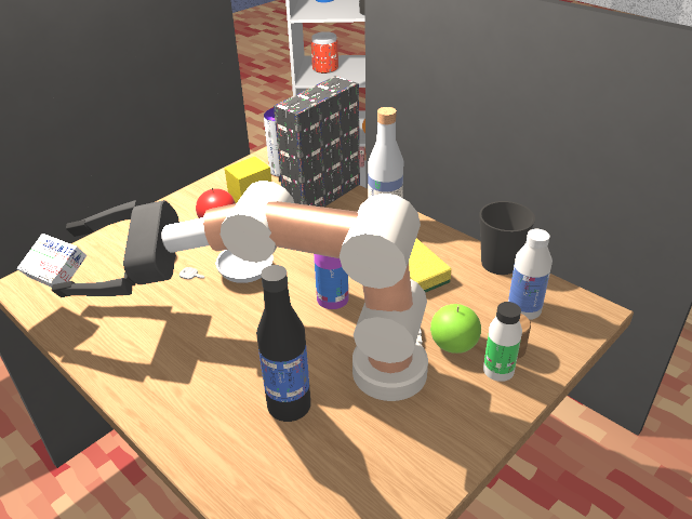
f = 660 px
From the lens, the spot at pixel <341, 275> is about 1.011 m away.
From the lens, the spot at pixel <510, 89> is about 1.383 m away.
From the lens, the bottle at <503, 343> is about 0.882 m away.
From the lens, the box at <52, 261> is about 0.971 m away.
